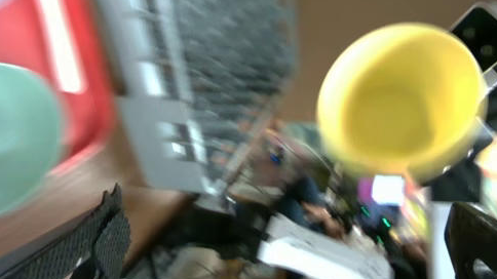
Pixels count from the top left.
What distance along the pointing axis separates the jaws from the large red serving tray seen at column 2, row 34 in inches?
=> That'd be 8.5 inches.
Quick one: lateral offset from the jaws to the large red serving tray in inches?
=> Roughly 9.9 inches left.
